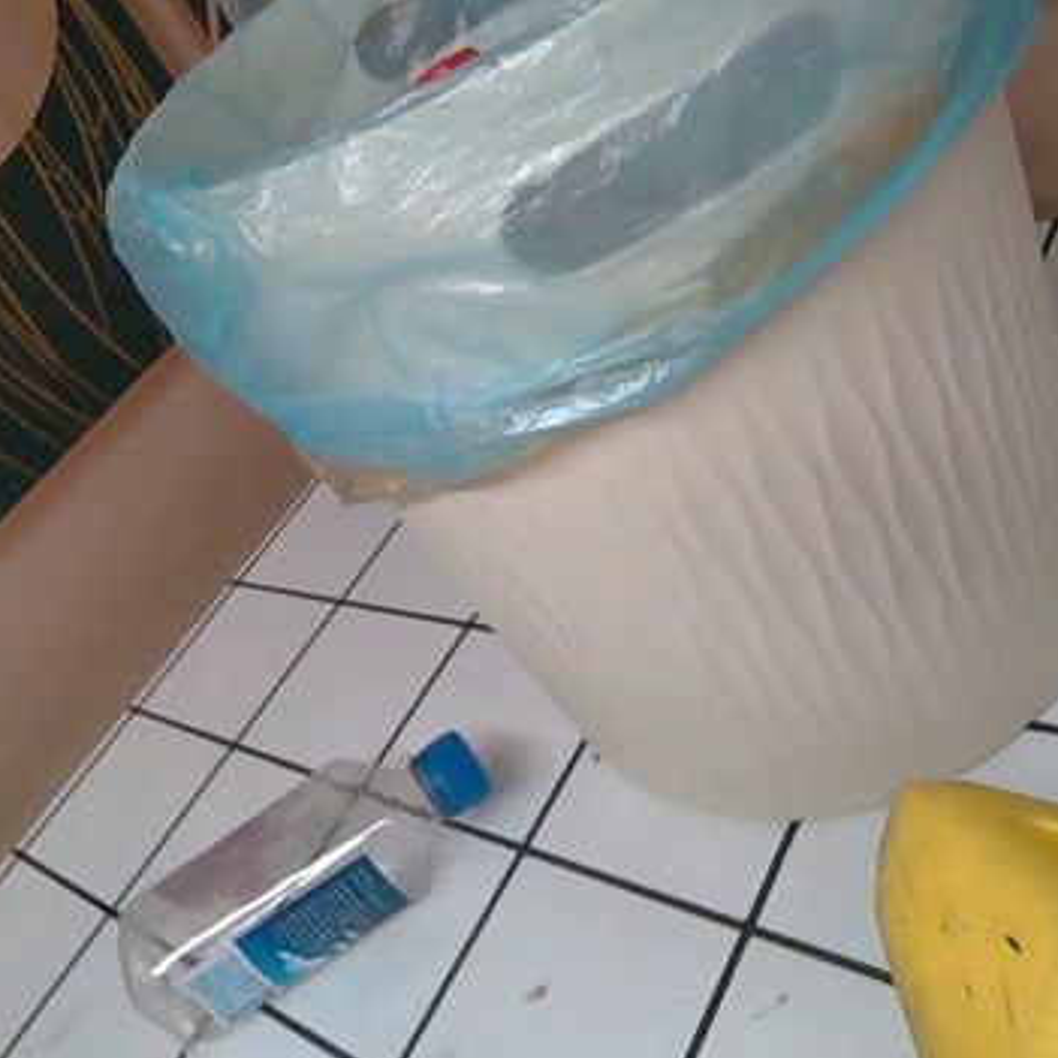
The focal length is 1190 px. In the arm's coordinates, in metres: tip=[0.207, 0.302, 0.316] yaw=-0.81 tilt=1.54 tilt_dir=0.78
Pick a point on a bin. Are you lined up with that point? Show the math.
Bin: pixel (595, 212)
Going straight down, the gripper lands: below the picture
Gap right in the picture ~ 0.036 m
Gap up in the picture ~ 0.190 m
Picture right, in the arm's axes = (cos(yaw), sin(yaw)) = (cos(-0.81), sin(-0.81)) = (0.689, -0.724)
Picture up, in the arm's axes = (-sin(yaw), cos(yaw)) = (0.724, 0.689)
Move = gap right * picture right + gap up * picture up = 0.036 * (0.689, -0.724) + 0.190 * (0.724, 0.689) = (0.162, 0.105) m
Target = tip + move = (0.207, 0.302) + (0.162, 0.105) = (0.369, 0.407) m
Length of the move = sqrt(0.162**2 + 0.105**2) = 0.193 m
Lined up (within 0.02 m)? 0.193 >= 0.02, so no
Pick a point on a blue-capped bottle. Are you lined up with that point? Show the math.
Blue-capped bottle: pixel (314, 872)
Going straight down, the gripper lands: below the picture
Gap right in the picture ~ -0.174 m
Gap up in the picture ~ 0.257 m
Picture right, in the arm's axes = (cos(yaw), sin(yaw)) = (cos(-0.81), sin(-0.81)) = (0.689, -0.724)
Picture up, in the arm's axes = (-sin(yaw), cos(yaw)) = (0.724, 0.689)
Move = gap right * picture right + gap up * picture up = -0.174 * (0.689, -0.724) + 0.257 * (0.724, 0.689) = (0.066, 0.303) m
Target = tip + move = (0.207, 0.302) + (0.066, 0.303) = (0.273, 0.605) m
Length of the move = sqrt(0.066**2 + 0.303**2) = 0.310 m
Lined up (within 0.02 m)? 0.310 >= 0.02, so no
